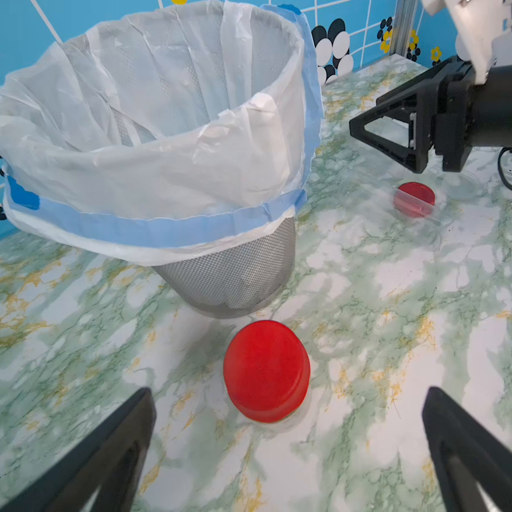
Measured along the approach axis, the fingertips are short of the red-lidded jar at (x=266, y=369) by ten centimetres.
